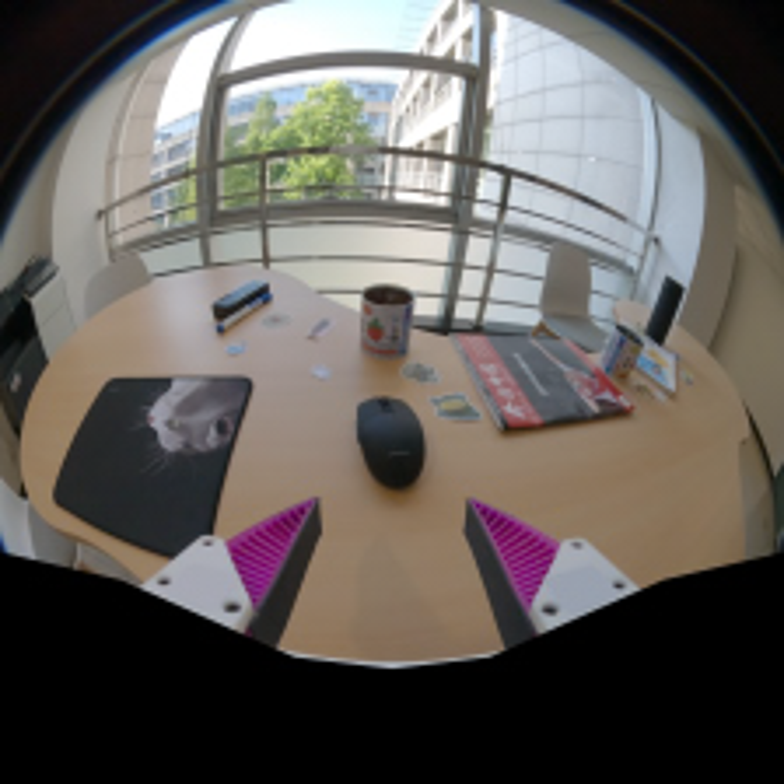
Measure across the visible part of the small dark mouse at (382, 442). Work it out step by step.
Real size: about 5.5 cm
Edges: (362, 442), (421, 442)
Apparent size = 421 - 362 = 59 px
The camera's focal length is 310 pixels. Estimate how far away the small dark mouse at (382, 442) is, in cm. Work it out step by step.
Depth = focal length * real size / apparent size = 310 * 5.5 / 59 = 28.9 cm
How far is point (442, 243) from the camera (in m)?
1.620
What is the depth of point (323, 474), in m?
0.282
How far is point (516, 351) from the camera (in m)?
0.476
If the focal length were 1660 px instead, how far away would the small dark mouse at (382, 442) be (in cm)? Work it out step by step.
Depth = focal length * real size / apparent size = 1660 * 5.5 / 59 = 154.7 cm
